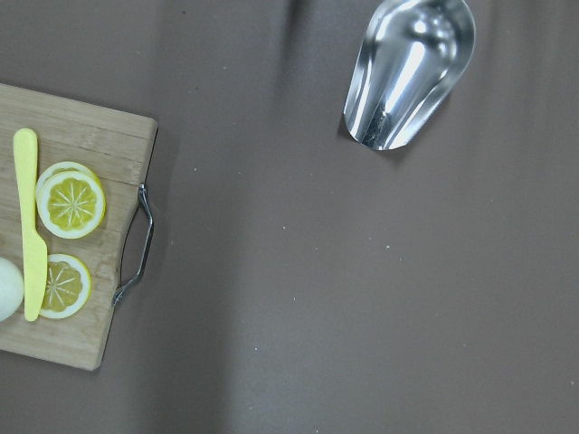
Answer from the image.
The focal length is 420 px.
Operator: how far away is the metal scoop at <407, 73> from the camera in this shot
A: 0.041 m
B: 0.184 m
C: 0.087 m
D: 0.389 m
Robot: D
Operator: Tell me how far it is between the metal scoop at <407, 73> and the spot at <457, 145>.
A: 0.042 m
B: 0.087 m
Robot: B
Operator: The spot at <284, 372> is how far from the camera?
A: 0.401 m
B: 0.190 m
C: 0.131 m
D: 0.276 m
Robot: A
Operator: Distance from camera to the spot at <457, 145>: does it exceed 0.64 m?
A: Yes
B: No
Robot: B
